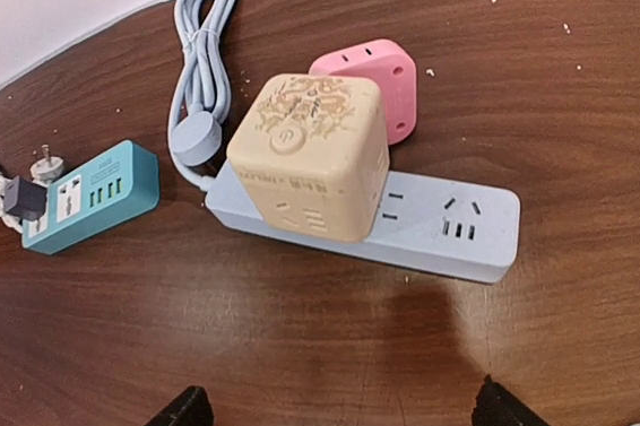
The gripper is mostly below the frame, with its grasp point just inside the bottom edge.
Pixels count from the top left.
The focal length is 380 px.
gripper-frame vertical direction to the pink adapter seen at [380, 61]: up
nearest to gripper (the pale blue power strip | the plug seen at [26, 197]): the pale blue power strip
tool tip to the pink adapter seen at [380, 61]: 15.7 cm
